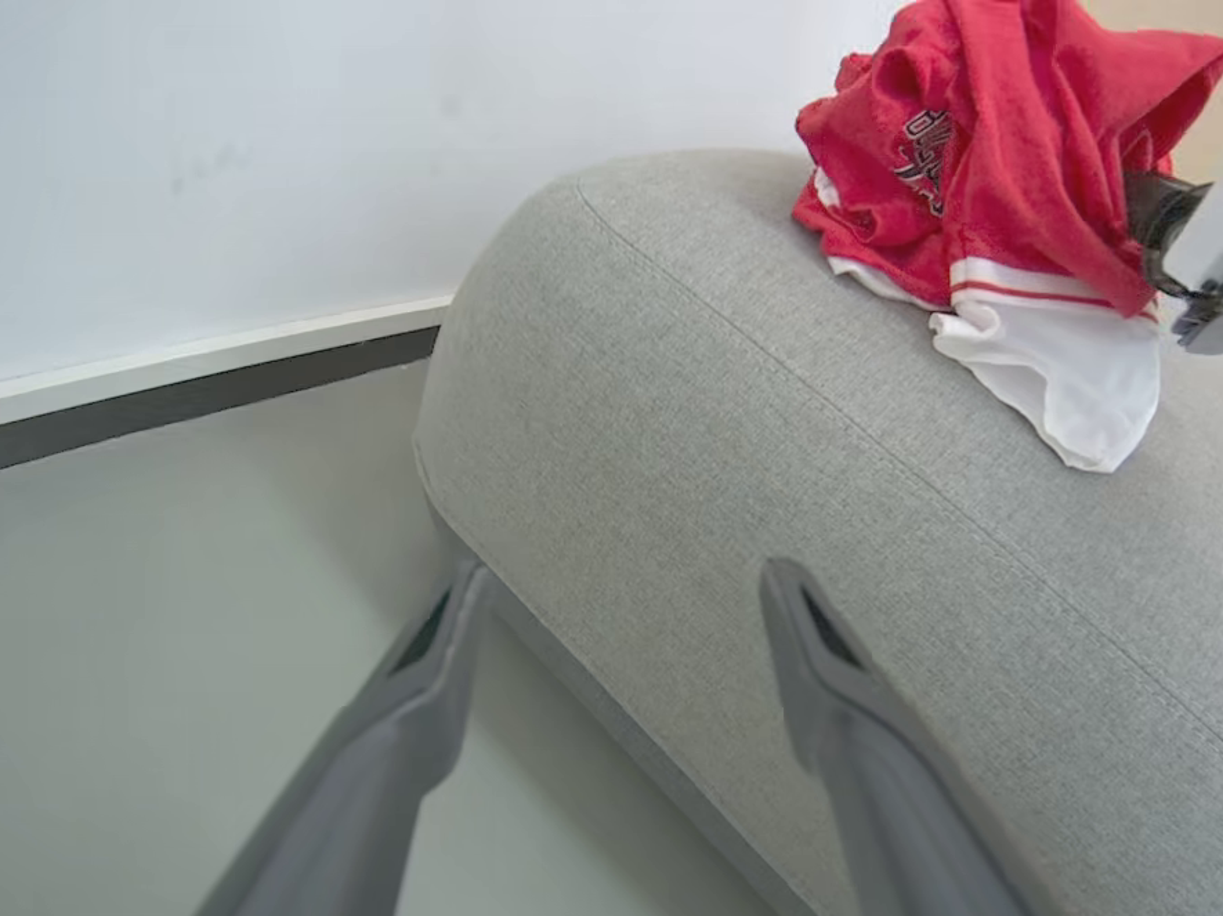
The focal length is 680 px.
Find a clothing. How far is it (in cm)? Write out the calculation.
Pixel: (965, 140)
Endpoints: (811, 175), (1140, 249)
Apparent size = sqrt((1140 - 811)^2 + (249 - 175)^2) = 337 px
Actual size: about 15.9 cm
Depth = focal length * actual size / apparent size = 680 * 15.9 / 337 = 32.1 cm
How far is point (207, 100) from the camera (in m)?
0.405
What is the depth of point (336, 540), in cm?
54.0
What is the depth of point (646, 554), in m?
0.352
